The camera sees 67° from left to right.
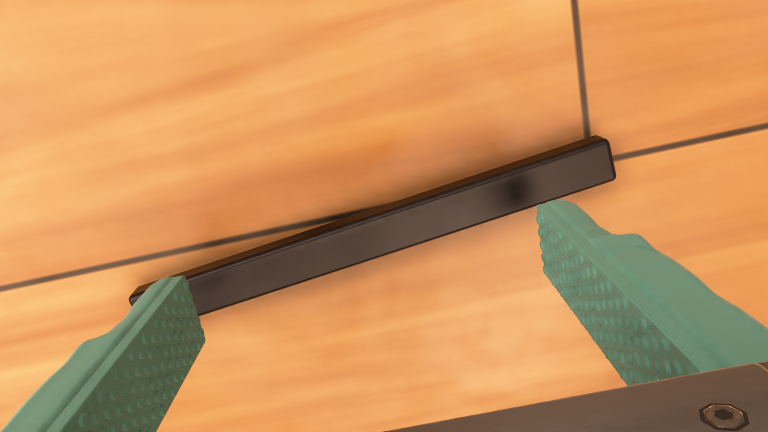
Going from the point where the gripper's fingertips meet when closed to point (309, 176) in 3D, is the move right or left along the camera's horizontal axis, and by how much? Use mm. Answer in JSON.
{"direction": "left", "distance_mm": 21}

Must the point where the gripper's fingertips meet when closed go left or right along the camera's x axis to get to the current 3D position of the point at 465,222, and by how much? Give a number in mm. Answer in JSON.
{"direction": "right", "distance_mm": 35}

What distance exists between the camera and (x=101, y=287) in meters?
0.219

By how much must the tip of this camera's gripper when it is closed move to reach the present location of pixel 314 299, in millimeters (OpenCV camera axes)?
(-21, 14, 40)

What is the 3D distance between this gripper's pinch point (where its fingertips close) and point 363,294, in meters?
0.042

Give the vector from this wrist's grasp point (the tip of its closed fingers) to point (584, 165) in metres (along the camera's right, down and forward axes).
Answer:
(0.075, -0.036, 0.018)

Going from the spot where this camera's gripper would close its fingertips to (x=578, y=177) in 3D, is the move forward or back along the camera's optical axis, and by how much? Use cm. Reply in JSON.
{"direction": "forward", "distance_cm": 1.9}

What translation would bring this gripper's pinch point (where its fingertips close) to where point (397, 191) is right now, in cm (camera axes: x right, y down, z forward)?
(1.1, -2.7, 2.9)

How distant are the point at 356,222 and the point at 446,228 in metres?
0.032

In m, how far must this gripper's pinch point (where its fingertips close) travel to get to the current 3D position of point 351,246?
0.025

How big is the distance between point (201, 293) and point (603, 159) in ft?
0.492

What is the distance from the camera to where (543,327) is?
23.4 centimetres

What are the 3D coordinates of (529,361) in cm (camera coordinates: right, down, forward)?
(5.9, 5.9, 23.8)

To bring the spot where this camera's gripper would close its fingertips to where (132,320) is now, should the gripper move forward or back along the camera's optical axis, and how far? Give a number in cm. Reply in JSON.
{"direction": "back", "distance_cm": 3.1}

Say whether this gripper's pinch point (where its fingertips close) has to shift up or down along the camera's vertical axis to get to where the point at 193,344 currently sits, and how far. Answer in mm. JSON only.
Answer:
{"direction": "down", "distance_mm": 21}

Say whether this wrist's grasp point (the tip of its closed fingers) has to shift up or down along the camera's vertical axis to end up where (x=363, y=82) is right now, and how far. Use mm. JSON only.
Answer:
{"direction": "up", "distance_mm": 65}

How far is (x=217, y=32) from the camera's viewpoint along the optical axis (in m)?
0.194

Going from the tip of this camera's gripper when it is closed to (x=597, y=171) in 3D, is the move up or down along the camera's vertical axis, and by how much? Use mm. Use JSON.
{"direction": "up", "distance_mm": 34}

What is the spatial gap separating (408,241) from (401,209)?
0.48 inches

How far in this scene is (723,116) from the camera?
212mm
